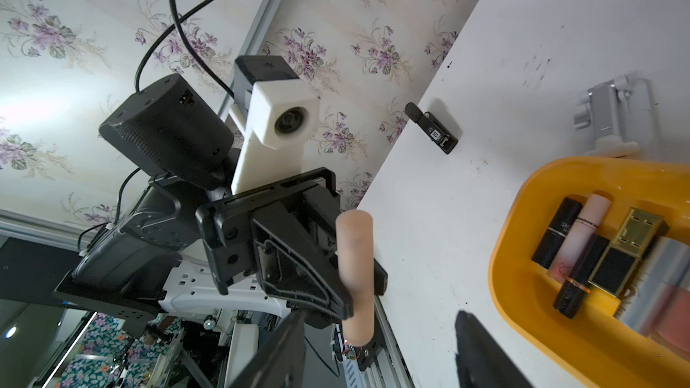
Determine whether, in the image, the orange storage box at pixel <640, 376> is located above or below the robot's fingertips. below
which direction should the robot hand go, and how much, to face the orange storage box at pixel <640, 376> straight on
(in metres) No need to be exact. 0.21 to the right and 0.14 down
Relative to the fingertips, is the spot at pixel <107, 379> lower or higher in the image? lower
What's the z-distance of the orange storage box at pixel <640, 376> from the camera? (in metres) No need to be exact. 0.21
